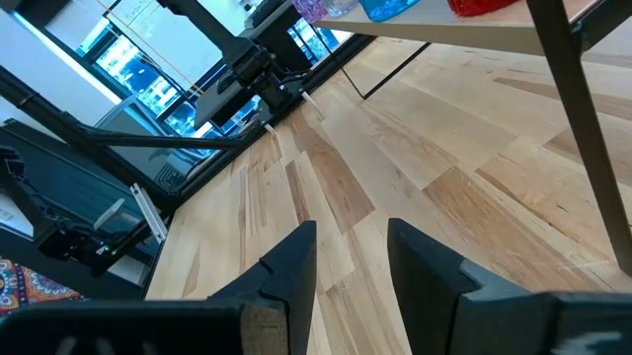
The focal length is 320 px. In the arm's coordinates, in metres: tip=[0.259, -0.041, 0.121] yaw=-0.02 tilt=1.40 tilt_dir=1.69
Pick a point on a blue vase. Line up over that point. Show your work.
Blue vase: pixel (378, 15)
Spot straight below the gripper: below the picture
Error right in the picture ≈ 0.051 m
Error up in the picture ≈ 0.157 m
Picture right, in the arm's axes = (cos(yaw), sin(yaw)) = (cos(-0.02), sin(-0.02)) = (1.000, -0.020)
Picture up, in the arm's axes = (-sin(yaw), cos(yaw)) = (0.020, 1.000)
Move = error right × picture right + error up × picture up = 0.051 × (1.000, -0.020) + 0.157 × (0.020, 1.000) = (0.054, 0.156) m
Goal = tip + move = (0.259, -0.041) + (0.054, 0.156) = (0.313, 0.115) m
Length of the move = √(0.054² + 0.156²) = 0.165 m
Already lined up (within 0.02 m)? 0.165 ≥ 0.02, so no
